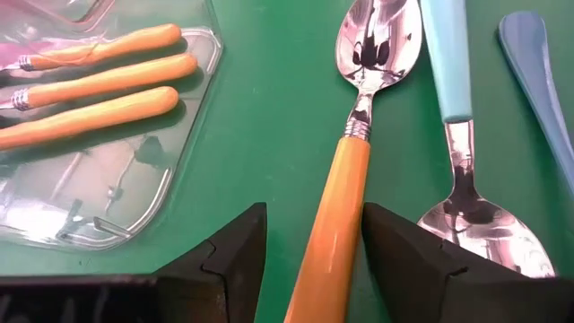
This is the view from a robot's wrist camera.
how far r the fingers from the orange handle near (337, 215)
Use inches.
0.5 inches.
